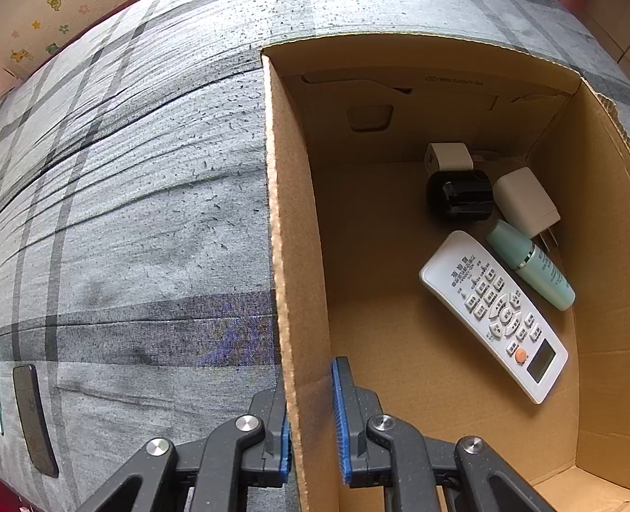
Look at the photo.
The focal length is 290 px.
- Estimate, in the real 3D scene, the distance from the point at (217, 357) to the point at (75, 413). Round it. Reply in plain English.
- It's about 20cm.
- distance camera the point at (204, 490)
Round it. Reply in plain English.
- The camera is 5cm from the point at (204, 490).
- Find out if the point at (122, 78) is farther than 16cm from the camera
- Yes
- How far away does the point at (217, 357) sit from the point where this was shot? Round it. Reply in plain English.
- It's about 19cm away.
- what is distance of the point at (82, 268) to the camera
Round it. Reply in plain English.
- Looks like 24cm.
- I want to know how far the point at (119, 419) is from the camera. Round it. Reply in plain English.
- That's 19cm.
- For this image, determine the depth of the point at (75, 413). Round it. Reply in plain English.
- It's roughly 20cm from the lens.
